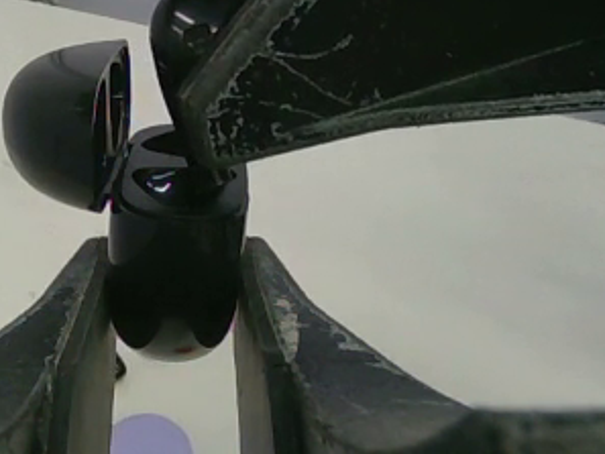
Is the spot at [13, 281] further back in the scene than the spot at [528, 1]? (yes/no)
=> yes
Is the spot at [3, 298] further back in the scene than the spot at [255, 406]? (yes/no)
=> yes
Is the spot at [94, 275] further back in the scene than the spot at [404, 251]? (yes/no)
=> no
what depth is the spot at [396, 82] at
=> The camera is 116 mm from the spot at [396, 82].
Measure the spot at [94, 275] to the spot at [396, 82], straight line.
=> They're about 54 mm apart.
